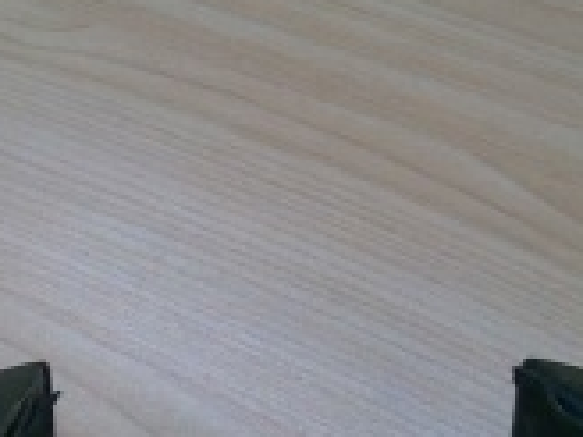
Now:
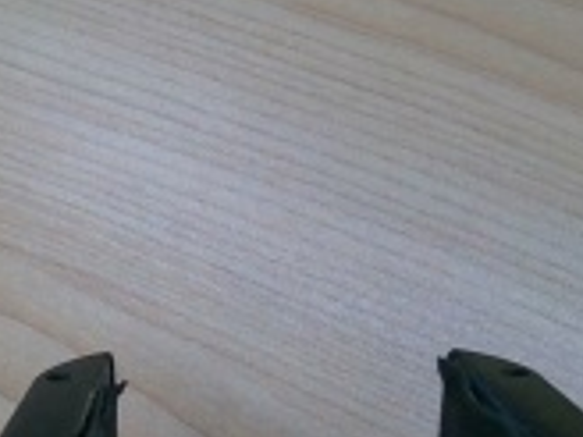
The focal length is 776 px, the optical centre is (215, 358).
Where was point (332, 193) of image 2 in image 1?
[256, 260]
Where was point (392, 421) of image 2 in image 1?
[293, 423]
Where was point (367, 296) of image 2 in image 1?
[279, 334]
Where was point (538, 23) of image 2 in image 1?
[412, 148]
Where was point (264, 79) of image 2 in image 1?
[210, 178]
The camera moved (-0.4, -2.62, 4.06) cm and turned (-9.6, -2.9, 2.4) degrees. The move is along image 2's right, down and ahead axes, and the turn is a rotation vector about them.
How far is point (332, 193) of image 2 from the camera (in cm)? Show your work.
Same point in image 1: (256, 260)
Lens distortion: small
With the camera's turn undone = (256, 260) rotated by (9.6, 2.9, -2.4) degrees = (291, 121)
Disparity in y = 121 - 193 = -72 px
Pixels from centre = 121 - 358 = -237 px
Depth = (focal length * move down - pixels from centre * move ahead) / disparity = (776 * (-2.62) - (-237) * 4.06) / (-72) = (-2033.12 - (-962.22)) / (-72) = -1070.9 / (-72) = 14.9 cm
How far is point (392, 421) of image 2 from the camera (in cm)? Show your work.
Same point in image 1: (293, 423)
Lens distortion: small
With the camera's turn undone = (293, 423) rotated by (9.6, 2.9, -2.4) degrees = (333, 288)
Disparity in y = 288 - 421 = -133 px
Pixels from centre = 288 - 358 = -70 px
Depth = (focal length * move down - pixels from centre * move ahead) / disparity = (776 * (-2.62) - (-70) * 4.06) / (-133) = (-2033.12 - (-284.2)) / (-133) = -1748.92 / (-133) = 13.1 cm
